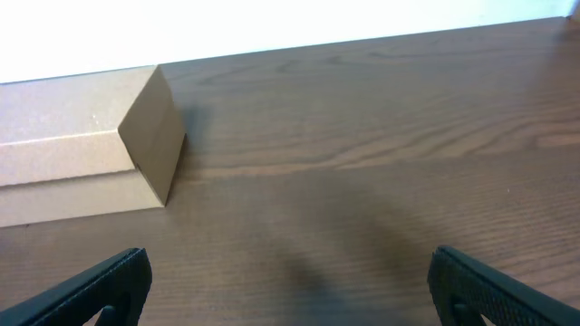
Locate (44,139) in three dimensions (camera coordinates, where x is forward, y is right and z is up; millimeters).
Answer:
(236, -197, 18)

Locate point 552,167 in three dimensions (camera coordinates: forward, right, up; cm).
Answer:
(29.5, 26.9, -0.5)

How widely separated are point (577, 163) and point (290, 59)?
0.426 meters

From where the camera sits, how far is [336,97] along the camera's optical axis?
1.421 feet

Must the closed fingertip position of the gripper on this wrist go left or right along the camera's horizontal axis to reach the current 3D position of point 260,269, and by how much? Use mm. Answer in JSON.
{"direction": "left", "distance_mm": 22}

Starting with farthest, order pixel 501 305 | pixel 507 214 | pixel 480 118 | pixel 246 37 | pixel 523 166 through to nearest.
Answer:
pixel 246 37, pixel 480 118, pixel 523 166, pixel 507 214, pixel 501 305

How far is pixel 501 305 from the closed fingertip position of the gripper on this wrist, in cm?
5.7

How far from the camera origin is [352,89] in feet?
1.463

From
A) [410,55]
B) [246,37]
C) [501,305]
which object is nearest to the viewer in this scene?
[501,305]

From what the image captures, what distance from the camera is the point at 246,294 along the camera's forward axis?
23.2cm

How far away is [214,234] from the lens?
279 millimetres

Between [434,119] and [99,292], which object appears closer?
[99,292]

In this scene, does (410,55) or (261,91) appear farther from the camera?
(410,55)

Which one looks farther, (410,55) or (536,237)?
(410,55)

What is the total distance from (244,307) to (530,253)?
232mm

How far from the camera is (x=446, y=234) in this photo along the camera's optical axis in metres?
0.253

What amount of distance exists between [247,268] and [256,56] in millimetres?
436

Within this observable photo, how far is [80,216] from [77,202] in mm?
26

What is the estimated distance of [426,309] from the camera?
0.211 m

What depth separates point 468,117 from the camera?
1.206 ft

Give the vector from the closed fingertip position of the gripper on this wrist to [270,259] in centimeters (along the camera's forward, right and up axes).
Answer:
(15.8, -1.4, -4.9)

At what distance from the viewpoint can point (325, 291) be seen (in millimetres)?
228

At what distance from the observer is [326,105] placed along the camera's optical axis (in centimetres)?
41.9

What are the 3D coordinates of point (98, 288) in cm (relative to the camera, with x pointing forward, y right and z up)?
(7.2, -4.7, -3.1)

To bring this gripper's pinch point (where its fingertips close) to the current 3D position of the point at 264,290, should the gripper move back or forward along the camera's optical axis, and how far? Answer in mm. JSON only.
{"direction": "forward", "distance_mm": 139}

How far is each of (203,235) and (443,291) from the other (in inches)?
9.10

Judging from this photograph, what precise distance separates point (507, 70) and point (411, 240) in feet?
1.185
